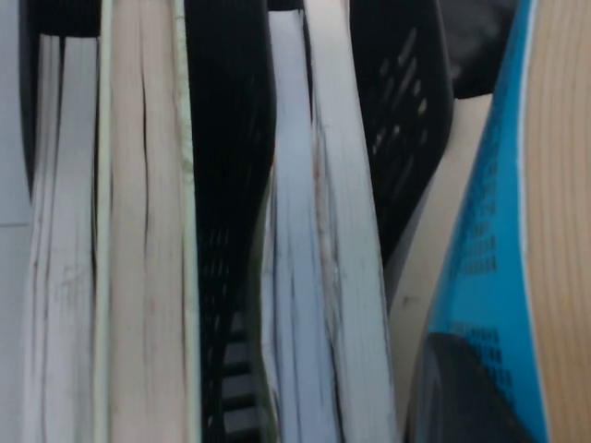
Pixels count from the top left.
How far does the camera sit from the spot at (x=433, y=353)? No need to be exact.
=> The spot at (x=433, y=353) sits about 10cm away.
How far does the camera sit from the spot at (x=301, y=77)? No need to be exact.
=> The spot at (x=301, y=77) sits about 24cm away.
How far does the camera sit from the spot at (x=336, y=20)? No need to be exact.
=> The spot at (x=336, y=20) sits about 25cm away.
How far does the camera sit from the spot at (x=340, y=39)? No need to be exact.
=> The spot at (x=340, y=39) sits about 25cm away.
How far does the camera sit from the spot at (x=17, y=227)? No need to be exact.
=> The spot at (x=17, y=227) sits about 44cm away.
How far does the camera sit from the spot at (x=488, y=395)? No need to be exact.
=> The spot at (x=488, y=395) sits about 8cm away.
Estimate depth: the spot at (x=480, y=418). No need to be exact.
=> It's 8cm away.
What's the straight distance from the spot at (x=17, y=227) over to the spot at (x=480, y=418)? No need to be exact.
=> Somewhere around 43cm.
